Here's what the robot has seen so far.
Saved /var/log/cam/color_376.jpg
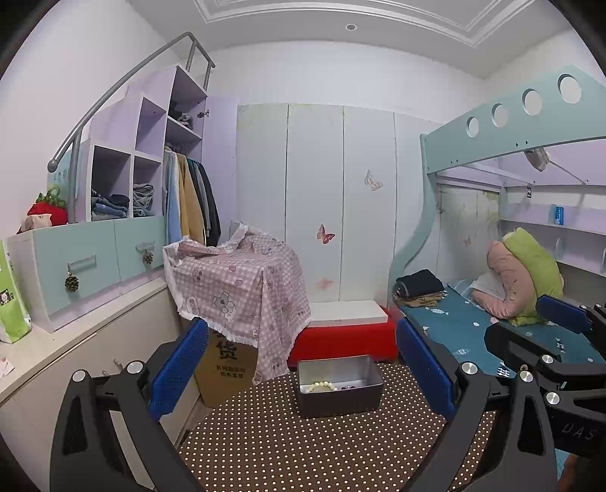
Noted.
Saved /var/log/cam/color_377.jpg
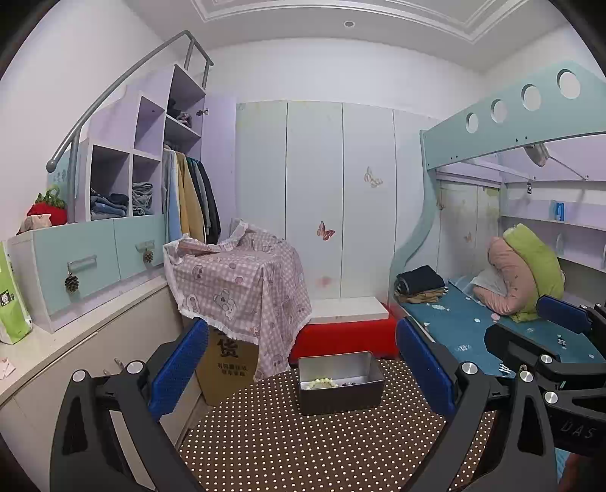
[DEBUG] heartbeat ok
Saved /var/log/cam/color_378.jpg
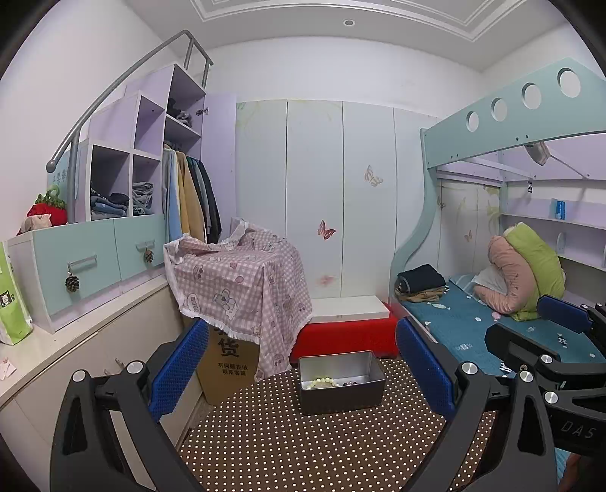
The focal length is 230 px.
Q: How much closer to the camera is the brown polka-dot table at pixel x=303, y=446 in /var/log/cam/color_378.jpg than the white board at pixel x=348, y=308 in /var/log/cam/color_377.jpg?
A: 1.28 metres
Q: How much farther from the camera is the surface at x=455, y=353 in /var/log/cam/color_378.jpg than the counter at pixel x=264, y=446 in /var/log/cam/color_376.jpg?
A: 0.56 metres
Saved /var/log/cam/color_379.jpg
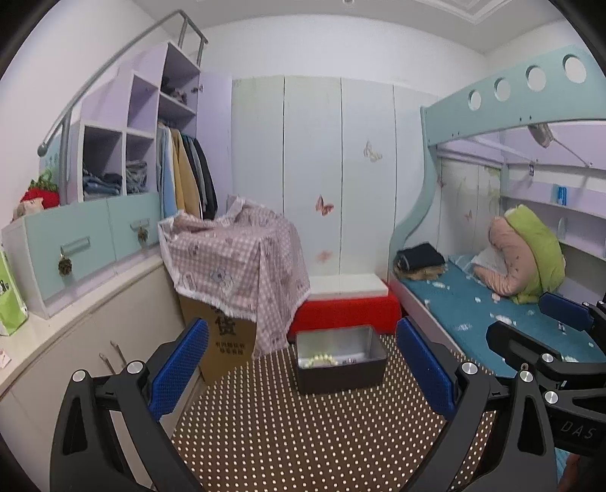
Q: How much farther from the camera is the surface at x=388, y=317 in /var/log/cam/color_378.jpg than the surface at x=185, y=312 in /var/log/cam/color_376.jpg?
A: 0.53 metres
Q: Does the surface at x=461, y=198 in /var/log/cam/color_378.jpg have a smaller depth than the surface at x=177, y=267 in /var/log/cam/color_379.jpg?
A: nope
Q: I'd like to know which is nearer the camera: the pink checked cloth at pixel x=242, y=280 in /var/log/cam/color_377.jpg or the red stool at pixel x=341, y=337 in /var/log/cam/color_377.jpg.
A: the pink checked cloth
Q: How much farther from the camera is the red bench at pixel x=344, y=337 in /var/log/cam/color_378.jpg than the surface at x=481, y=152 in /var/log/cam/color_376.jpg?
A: 0.52 metres
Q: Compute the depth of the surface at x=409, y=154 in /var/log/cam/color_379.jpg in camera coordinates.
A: 1.50 metres
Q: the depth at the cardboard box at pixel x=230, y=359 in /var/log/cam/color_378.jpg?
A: 1.01 metres
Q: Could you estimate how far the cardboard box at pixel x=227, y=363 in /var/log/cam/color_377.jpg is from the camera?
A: 1.01 metres
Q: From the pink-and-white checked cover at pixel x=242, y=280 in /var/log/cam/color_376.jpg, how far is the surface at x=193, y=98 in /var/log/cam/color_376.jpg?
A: 1.44 metres
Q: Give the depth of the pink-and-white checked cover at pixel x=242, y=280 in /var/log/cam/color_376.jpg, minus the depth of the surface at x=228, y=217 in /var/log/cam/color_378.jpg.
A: -0.64 metres
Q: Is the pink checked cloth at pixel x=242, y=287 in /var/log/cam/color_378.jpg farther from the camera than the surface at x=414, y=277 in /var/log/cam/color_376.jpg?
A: nope
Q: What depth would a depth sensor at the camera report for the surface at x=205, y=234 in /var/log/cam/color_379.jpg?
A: 1.02 metres
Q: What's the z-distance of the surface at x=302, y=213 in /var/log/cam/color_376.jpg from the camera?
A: 1.63 metres
